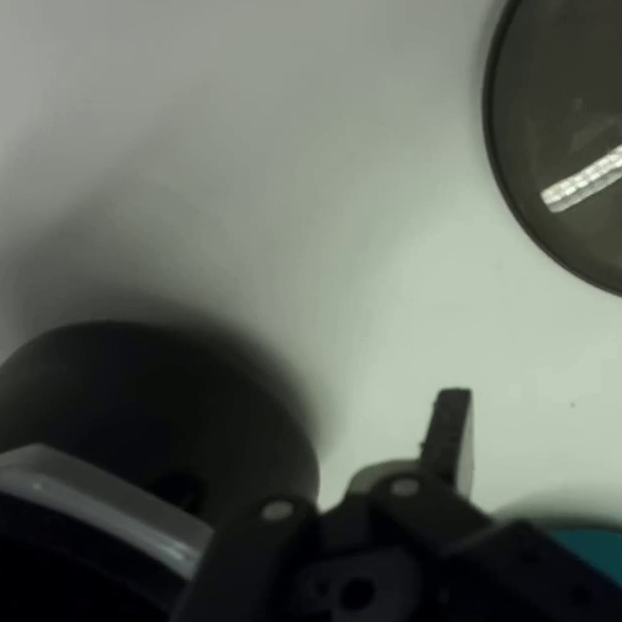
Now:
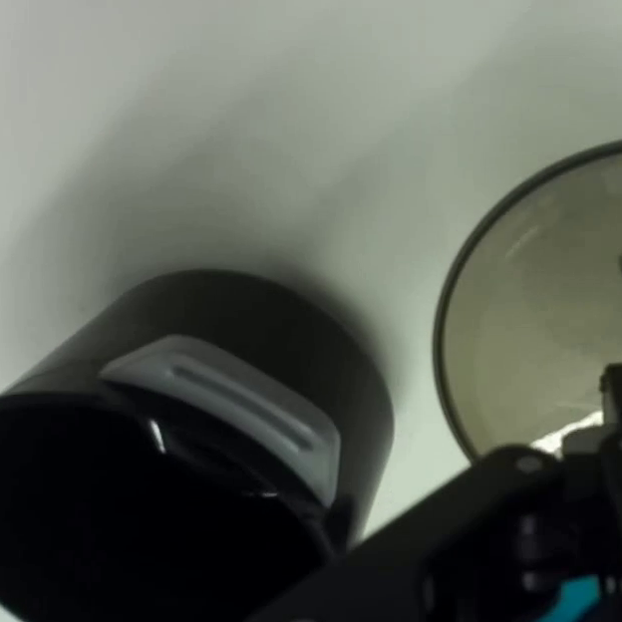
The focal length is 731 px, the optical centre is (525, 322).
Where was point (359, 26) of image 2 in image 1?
[248, 80]
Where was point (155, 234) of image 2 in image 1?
[56, 280]
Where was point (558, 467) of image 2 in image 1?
on the gripper
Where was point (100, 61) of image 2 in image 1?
out of view
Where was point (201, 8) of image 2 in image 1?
[76, 59]
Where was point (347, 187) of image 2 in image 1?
[252, 240]
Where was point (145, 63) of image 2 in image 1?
[22, 113]
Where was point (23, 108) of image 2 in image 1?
out of view
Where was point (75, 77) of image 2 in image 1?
out of view
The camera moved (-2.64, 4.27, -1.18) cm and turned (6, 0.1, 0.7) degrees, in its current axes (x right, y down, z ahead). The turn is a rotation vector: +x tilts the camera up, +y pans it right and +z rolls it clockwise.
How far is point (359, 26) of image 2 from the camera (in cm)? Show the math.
In image 1: (248, 80)
Lens distortion: small
Without the rotation = (248, 80) rotated by (-6, -0.1, -0.7) degrees = (252, 166)
Parallax in y = 166 − 26 = 140 px
Pixels from centre = 166 − 322 = -156 px
Depth = (focal length × move down − pixels from centre × move ahead) / parallax = (731 × 4.27 − (-156) × (-1.18)) / 140 = (3121.37 − 184.08) / 140 = 2937.29 / 140 = 21.0 cm
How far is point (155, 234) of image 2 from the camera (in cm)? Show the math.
In image 1: (56, 280)
Lens distortion: small
Without the rotation = (56, 280) rotated by (-6, -0.1, -0.7) degrees = (54, 362)
Parallax in y = 362 − 234 = 128 px
Pixels from centre = 362 − 322 = 40 px
Depth = (focal length × move down − pixels from centre × move ahead) / parallax = (731 × 4.27 − 40 × (-1.18)) / 128 = (3121.37 − (-47.2)) / 128 = 3168.57 / 128 = 24.8 cm
